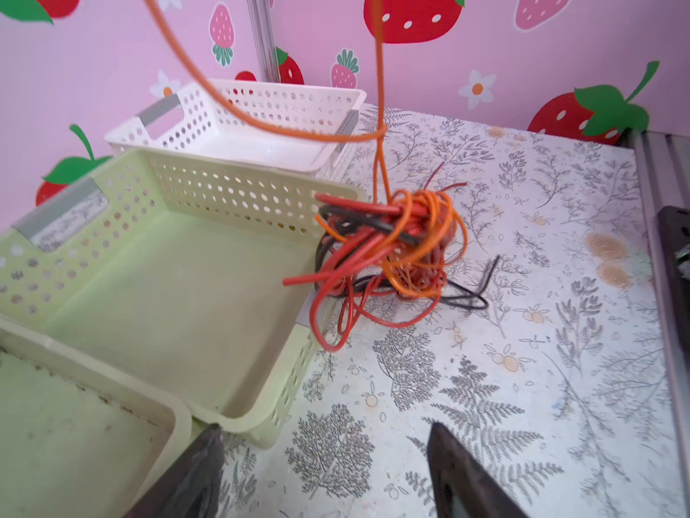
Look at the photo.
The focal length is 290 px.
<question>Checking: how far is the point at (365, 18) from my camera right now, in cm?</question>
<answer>57.8 cm, roughly.</answer>
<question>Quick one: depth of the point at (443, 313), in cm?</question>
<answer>Estimated at 28.3 cm.</answer>
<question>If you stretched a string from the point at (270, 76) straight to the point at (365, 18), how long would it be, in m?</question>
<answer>Close to 0.275 m.</answer>
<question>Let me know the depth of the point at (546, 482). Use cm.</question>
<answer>Depth: 19.7 cm.</answer>
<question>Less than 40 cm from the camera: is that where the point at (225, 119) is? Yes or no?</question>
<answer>No</answer>
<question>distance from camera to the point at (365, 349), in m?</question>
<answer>Approximately 0.258 m.</answer>
